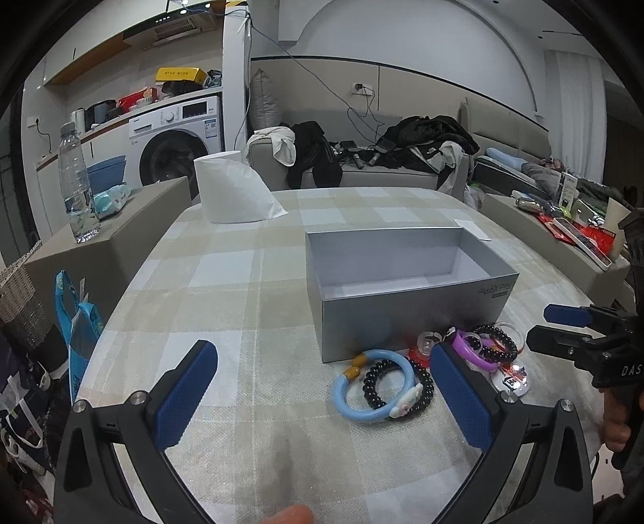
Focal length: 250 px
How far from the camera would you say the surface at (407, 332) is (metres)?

Roughly 0.182 m.

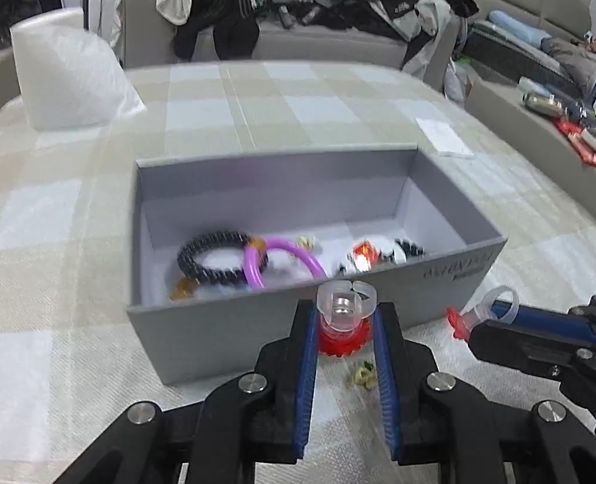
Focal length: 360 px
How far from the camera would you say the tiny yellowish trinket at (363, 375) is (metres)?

Roughly 0.175 m.

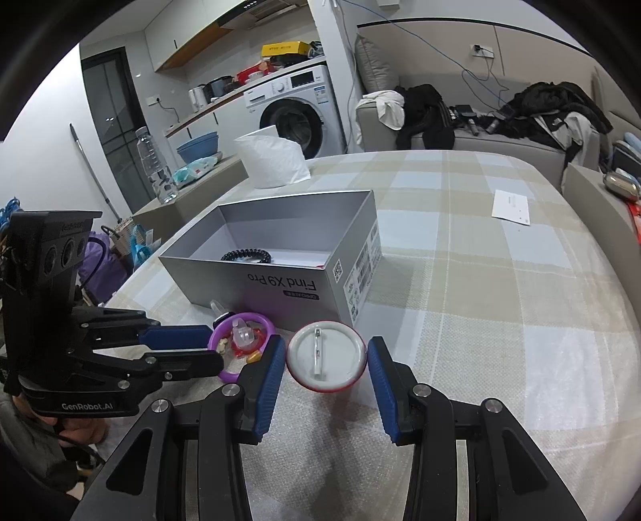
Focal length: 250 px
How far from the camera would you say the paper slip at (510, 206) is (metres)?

Roughly 0.237 m.

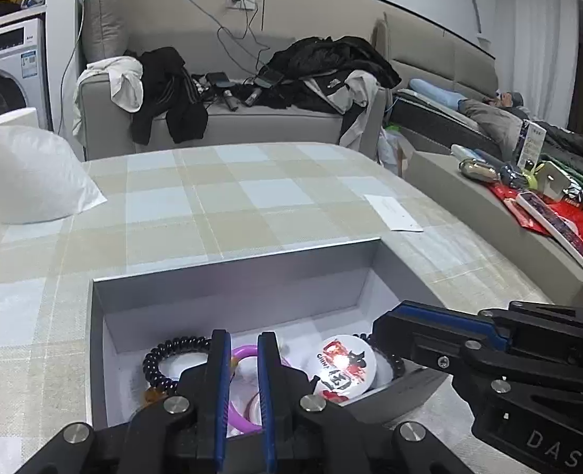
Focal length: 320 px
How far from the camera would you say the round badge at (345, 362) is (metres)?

Roughly 0.182 m.

